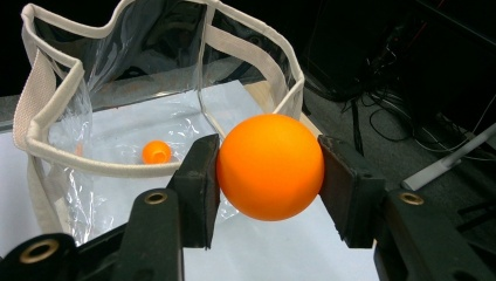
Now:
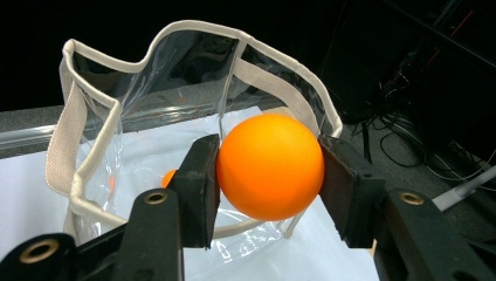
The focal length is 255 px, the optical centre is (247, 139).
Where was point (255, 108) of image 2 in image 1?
[236, 82]
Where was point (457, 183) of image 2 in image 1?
[444, 154]
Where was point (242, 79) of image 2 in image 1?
[214, 46]
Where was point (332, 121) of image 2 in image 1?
[295, 76]
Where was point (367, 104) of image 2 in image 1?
[356, 81]
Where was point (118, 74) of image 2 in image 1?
[84, 41]
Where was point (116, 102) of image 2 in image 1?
[77, 61]
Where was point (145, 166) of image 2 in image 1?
[126, 140]
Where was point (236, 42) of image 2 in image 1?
[205, 8]
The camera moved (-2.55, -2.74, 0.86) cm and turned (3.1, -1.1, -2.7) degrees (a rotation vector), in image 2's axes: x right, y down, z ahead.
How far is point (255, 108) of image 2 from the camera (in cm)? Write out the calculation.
Match in image 1: (236, 82)
Lens distortion: small
Without the rotation = (236, 82) rotated by (-3.1, 1.1, 2.7) degrees = (243, 96)
Shift in x = 243 - 255 = -12 px
Pixels from centre = 243 - 247 = -4 px
Depth = (focal length · move right - pixels from centre · move ahead) / shift = (255 · (-2.55) - (-4) · 0.86) / (-12) = (-650.25 - (-3.44)) / (-12) = -646.81 / (-12) = 53.9 cm
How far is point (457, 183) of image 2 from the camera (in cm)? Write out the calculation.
Match in image 1: (444, 154)
Lens distortion: small
Without the rotation = (444, 154) rotated by (-3.1, 1.1, 2.7) degrees = (452, 178)
Shift in x = 452 - 457 = -5 px, too small to triangulate
Estimated depth ≈ 144.1 cm
